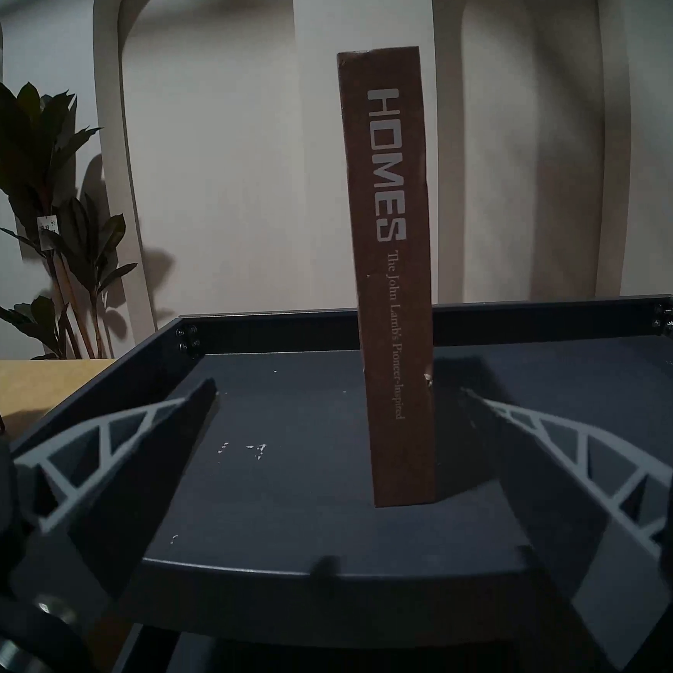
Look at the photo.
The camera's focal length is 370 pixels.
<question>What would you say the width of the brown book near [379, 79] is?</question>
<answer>1.6 inches</answer>
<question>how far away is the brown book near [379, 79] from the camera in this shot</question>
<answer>6.8 inches</answer>
